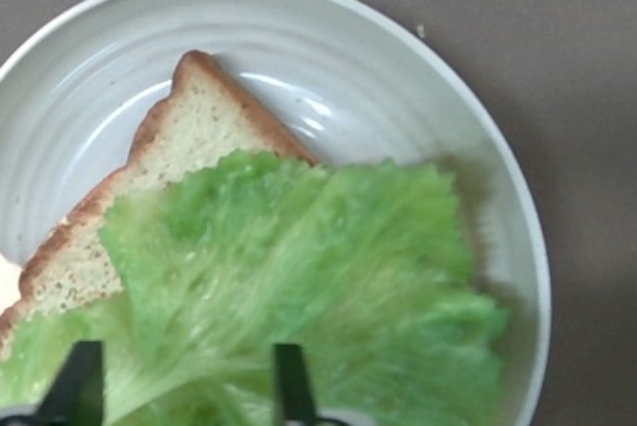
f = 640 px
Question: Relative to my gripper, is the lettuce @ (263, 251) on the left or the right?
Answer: right

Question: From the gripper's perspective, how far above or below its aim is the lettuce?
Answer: up 3.1 cm

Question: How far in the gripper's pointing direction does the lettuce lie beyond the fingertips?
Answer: 1.2 cm

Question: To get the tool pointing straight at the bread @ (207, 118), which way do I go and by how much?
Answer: right 0.3 cm, up 6.4 cm

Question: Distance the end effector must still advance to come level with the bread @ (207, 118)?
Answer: 4.7 cm

